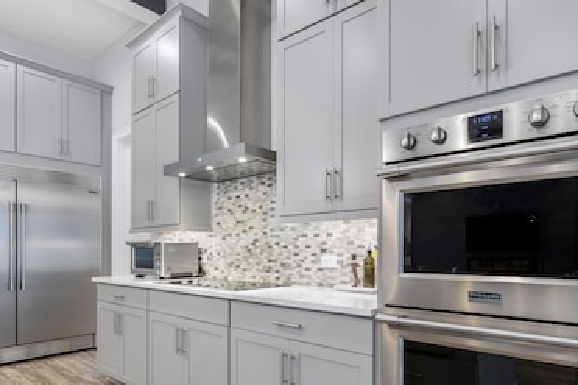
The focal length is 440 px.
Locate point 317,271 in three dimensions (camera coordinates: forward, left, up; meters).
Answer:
(2.84, -0.19, -0.54)

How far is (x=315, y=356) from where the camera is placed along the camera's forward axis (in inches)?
76.5

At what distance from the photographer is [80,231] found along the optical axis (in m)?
4.75

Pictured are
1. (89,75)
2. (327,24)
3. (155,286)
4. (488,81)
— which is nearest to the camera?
(488,81)

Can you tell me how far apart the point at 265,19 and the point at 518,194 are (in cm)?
242

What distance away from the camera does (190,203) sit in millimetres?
3571

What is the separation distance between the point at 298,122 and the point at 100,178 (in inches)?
133

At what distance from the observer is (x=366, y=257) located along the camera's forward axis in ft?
8.09

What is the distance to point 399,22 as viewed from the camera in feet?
6.02

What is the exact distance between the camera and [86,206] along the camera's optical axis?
191 inches

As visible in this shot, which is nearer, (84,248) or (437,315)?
(437,315)

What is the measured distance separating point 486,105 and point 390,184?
17.6 inches

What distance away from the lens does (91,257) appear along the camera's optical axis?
480cm

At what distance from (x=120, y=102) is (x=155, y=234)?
180 cm

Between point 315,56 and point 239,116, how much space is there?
31.9 inches

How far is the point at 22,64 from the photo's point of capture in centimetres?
458

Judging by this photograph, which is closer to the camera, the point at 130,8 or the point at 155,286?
the point at 155,286

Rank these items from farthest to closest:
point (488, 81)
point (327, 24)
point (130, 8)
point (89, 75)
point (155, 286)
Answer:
1. point (89, 75)
2. point (130, 8)
3. point (155, 286)
4. point (327, 24)
5. point (488, 81)

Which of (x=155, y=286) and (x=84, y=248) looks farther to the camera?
(x=84, y=248)

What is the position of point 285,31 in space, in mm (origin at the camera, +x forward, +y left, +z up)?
(2634, 18, 904)

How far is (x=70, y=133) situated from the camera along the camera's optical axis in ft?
16.0

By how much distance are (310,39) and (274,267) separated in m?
1.53

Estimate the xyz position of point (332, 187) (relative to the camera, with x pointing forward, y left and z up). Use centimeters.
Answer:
(231, -23, 1)
